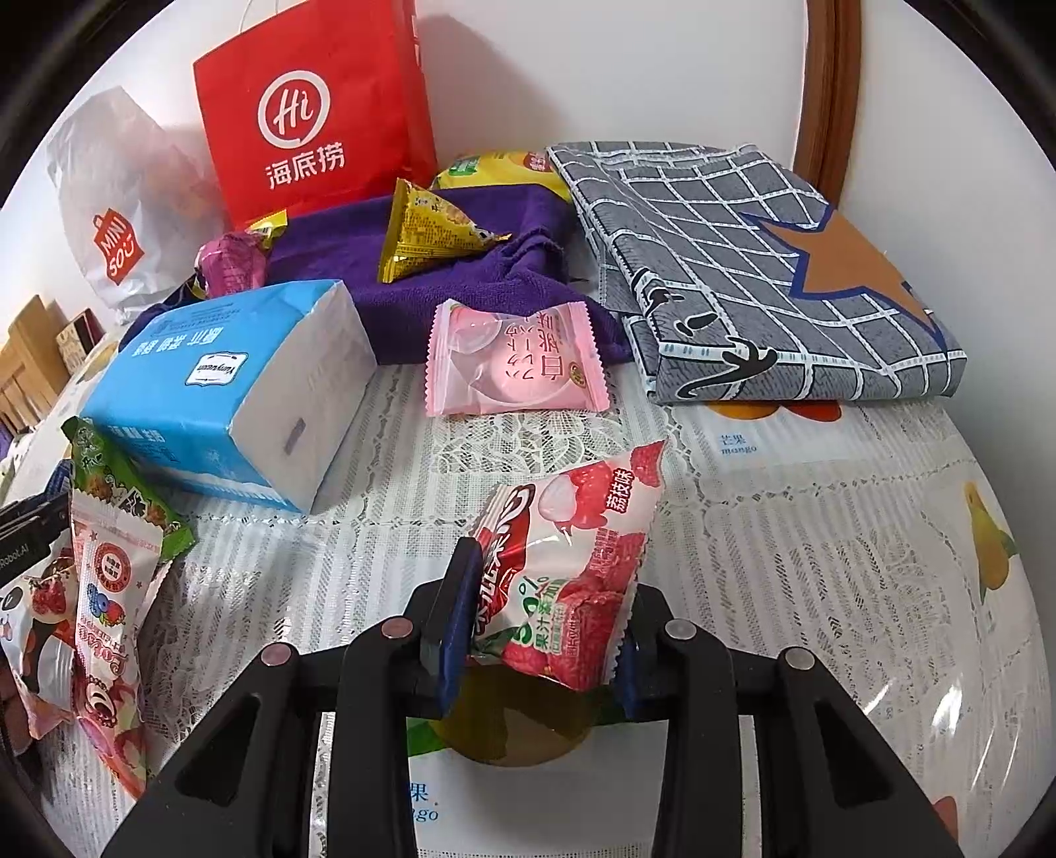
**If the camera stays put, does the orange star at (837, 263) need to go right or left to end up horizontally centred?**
left

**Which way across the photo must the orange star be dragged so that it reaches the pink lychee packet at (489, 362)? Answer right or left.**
left

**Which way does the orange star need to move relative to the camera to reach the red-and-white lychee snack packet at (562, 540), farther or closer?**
closer

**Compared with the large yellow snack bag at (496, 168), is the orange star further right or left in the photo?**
right

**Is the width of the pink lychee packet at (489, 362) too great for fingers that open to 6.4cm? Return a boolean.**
false

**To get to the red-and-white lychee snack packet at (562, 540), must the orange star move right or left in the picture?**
left

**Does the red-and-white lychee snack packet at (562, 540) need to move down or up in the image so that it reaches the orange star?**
up

